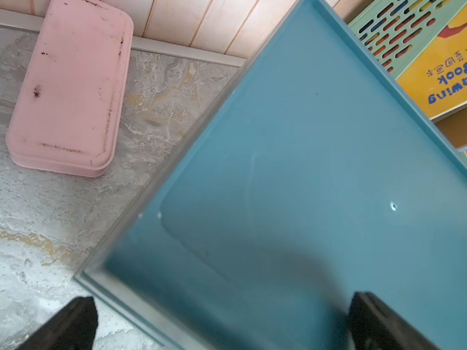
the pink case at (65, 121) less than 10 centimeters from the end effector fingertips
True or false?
false
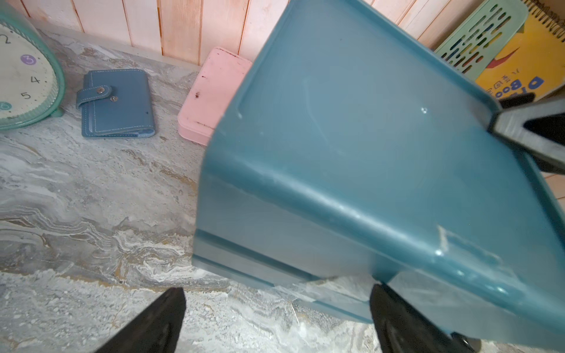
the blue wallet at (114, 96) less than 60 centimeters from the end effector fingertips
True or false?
true
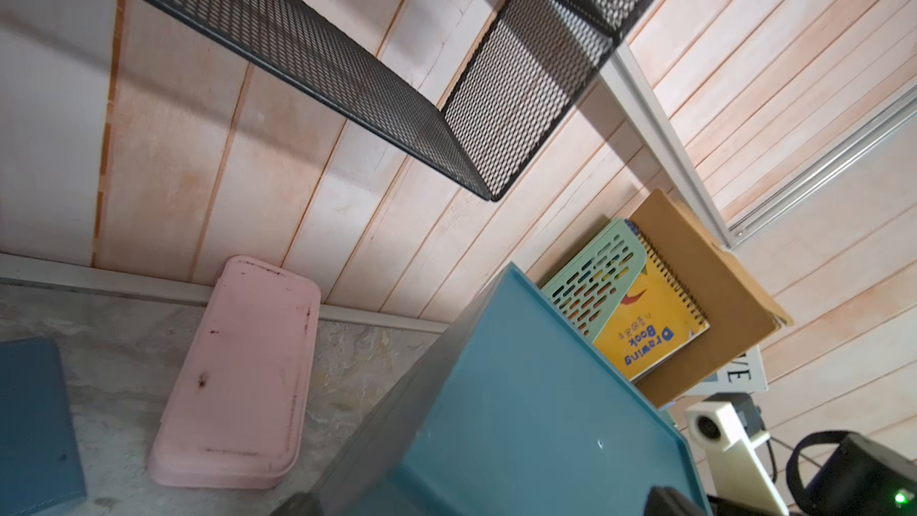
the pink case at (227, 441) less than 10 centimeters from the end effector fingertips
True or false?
false
